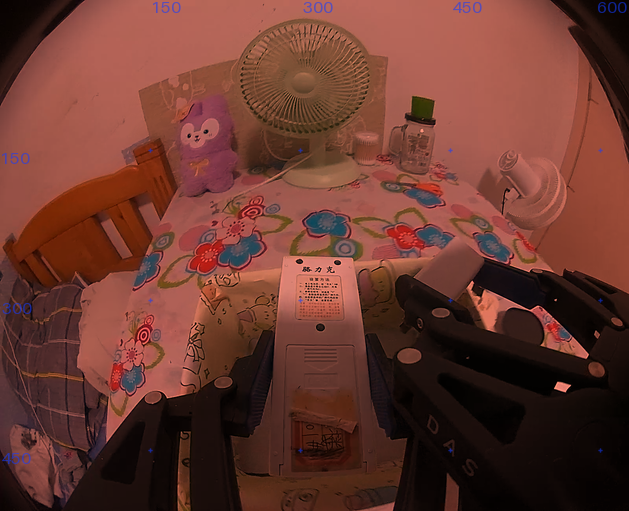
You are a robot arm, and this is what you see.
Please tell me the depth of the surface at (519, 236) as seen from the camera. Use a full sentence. The surface at (519, 236) appears at a camera distance of 35.1 centimeters.
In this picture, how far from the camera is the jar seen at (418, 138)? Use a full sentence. Judging by eye, the jar seen at (418, 138) is 44.1 centimeters from the camera.
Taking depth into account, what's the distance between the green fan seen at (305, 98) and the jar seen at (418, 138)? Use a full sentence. As the crow flies, the green fan seen at (305, 98) to the jar seen at (418, 138) is 28.8 centimeters.
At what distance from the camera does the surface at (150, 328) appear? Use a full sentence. Seen from the camera, the surface at (150, 328) lies at a depth of 24.9 centimeters.
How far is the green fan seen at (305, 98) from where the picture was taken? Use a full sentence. The camera is separated from the green fan seen at (305, 98) by 29.0 centimeters.
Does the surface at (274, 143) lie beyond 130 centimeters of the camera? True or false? False.
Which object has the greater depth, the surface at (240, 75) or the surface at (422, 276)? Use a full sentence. In this photo, of the surface at (240, 75) and the surface at (422, 276), the more distant one is the surface at (240, 75).
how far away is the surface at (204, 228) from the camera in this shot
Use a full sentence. The camera is separated from the surface at (204, 228) by 38.2 centimeters.
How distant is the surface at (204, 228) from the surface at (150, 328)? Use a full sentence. Going straight from the surface at (150, 328) to the surface at (204, 228) covers 20.0 centimeters.
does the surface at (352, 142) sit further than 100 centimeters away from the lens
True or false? False.
